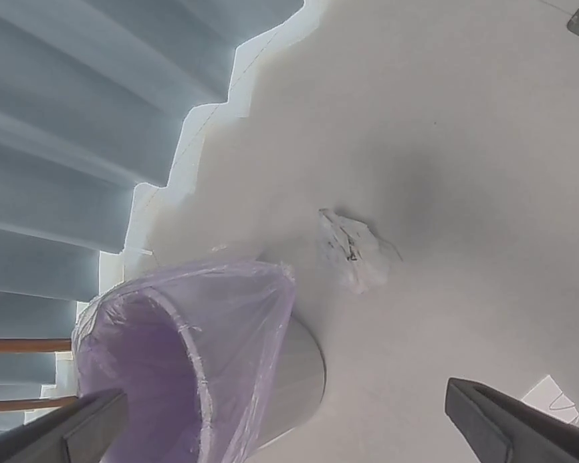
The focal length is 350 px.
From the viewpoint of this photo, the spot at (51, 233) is 60.4 centimetres away.
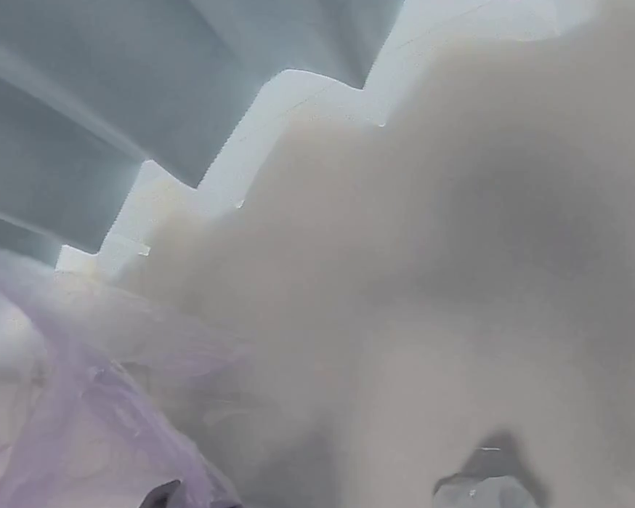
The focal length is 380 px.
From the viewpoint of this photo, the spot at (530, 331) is 27.0 centimetres away.
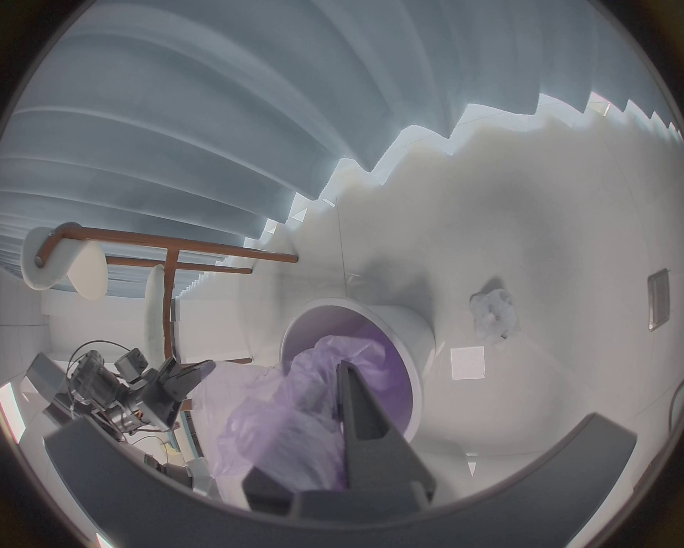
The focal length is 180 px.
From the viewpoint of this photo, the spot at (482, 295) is 29.4 centimetres away.
